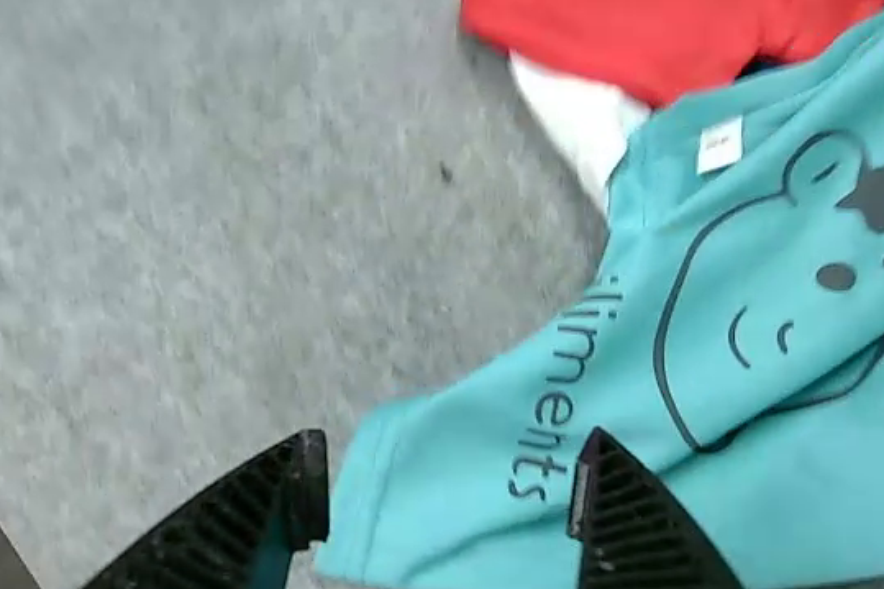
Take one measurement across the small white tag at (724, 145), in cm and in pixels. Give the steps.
Actual span ≈ 1.4 cm
Edges: (701, 145), (742, 145)
Span in the image = 742 - 701 = 41 px
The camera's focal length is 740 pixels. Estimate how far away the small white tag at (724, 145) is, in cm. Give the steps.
Distance from the camera = focal length · actual span / span in the image = 740 · 1.4 / 41 = 25.3 cm
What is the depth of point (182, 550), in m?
0.098
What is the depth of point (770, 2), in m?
0.267
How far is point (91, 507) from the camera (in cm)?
27.5
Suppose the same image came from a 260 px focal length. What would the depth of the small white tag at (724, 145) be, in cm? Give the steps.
Distance from the camera = focal length · actual span / span in the image = 260 · 1.4 / 41 = 8.9 cm
